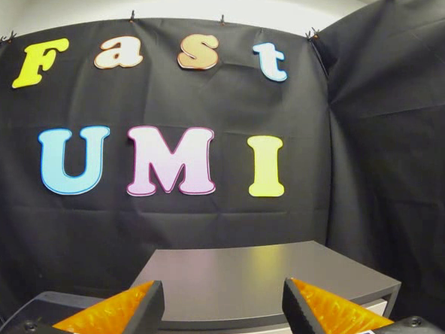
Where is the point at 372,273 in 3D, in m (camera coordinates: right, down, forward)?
(0.256, 0.200, 0.324)

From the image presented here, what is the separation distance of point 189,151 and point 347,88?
2.564 ft

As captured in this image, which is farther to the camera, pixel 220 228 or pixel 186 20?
pixel 186 20

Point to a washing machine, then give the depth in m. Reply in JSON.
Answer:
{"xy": [255, 328], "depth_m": 0.247}

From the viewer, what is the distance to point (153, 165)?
36.96 inches

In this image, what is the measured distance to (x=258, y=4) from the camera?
4.122 feet

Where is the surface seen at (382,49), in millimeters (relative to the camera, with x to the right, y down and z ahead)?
(662, -584, 755)

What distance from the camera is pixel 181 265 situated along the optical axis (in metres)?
0.421

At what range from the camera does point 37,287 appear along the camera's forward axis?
0.705 metres

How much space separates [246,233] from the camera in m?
0.971

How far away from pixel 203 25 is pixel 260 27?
1.082ft

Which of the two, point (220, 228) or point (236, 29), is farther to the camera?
point (236, 29)

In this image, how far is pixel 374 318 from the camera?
0.076 meters

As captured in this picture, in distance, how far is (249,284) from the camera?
1.114 ft

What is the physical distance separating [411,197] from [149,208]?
0.978m

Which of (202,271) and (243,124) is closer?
(202,271)

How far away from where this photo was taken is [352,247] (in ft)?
2.871

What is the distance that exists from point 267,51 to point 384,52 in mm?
609
